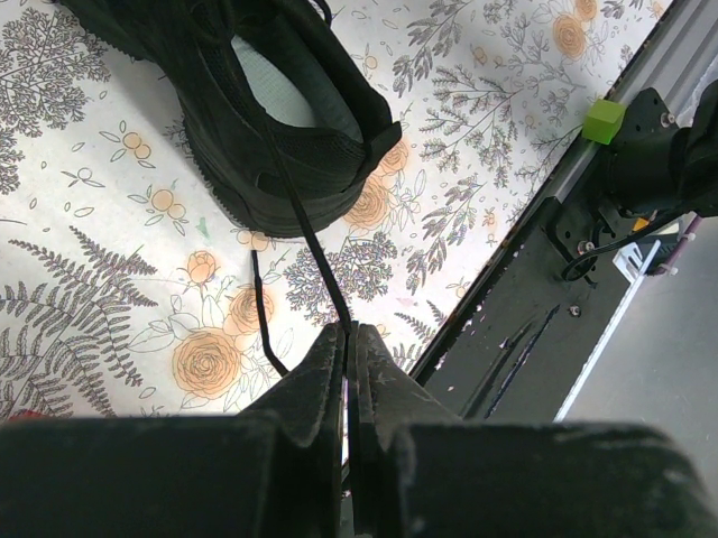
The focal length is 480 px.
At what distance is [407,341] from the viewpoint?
34.4cm

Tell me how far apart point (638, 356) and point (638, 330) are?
25mm

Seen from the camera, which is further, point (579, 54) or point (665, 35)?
point (665, 35)

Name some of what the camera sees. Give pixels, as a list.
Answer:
- thin black lace [300, 214]

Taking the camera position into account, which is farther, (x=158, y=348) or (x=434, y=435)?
(x=158, y=348)

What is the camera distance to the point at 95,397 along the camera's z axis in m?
0.260

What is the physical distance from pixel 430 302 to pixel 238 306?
0.456ft

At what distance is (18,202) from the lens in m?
0.249

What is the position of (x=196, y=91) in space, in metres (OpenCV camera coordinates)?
(-0.075, -0.083, 0.224)

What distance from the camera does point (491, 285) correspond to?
1.242 ft

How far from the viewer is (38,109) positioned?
255 millimetres

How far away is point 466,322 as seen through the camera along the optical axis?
367 mm

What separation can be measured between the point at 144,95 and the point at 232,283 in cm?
11.9

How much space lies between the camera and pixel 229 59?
0.208m

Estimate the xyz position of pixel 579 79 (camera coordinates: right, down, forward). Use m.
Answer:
(0.198, -0.171, 0.431)

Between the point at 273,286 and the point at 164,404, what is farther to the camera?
the point at 273,286

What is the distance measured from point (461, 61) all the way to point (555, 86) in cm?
10.1

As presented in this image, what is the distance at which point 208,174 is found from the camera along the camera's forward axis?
0.932 ft
